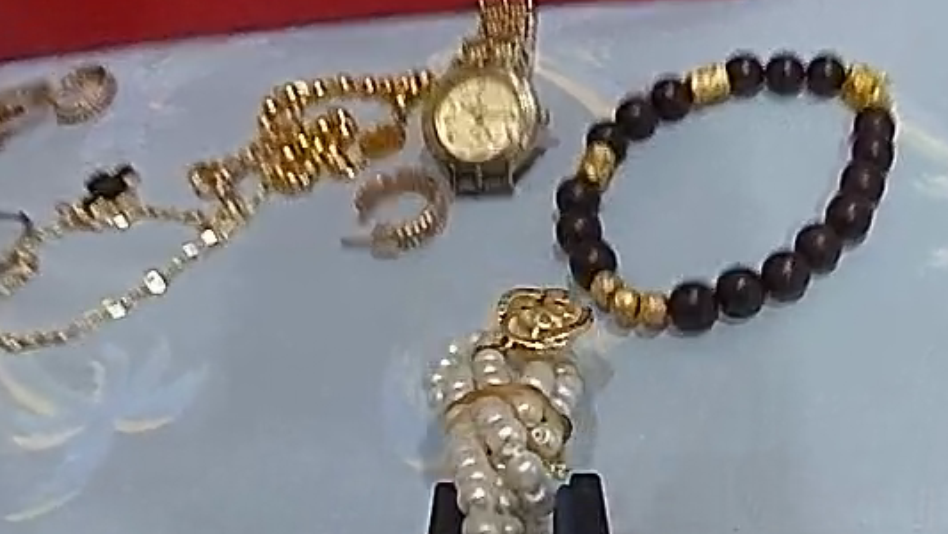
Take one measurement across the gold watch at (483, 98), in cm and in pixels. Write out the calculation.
True size ≈ 2.2 cm
Edges: (425, 106), (536, 91)
Size in pixels = √((536 - 425)² + (106 - 91)²) = 112 px
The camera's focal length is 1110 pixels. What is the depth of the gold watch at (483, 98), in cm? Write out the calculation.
Depth = focal length · true size / size in pixels = 1110 · 2.2 / 112 = 21.8 cm
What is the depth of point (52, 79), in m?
0.266
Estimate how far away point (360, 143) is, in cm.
22.6
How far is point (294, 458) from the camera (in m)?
0.177
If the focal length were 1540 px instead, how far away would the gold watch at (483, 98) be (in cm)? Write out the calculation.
Depth = focal length · true size / size in pixels = 1540 · 2.2 / 112 = 30.3 cm
